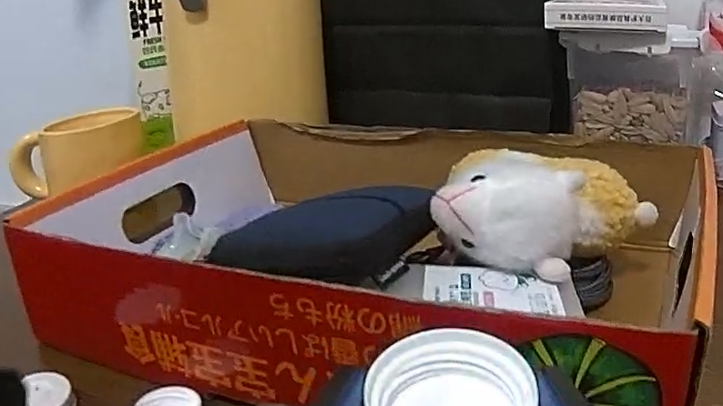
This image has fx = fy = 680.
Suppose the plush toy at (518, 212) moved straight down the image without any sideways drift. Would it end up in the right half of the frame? Yes.
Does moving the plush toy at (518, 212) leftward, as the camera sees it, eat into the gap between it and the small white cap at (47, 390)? Yes.
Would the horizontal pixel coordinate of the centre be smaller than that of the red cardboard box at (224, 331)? No.
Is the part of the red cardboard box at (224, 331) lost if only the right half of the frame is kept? Yes.
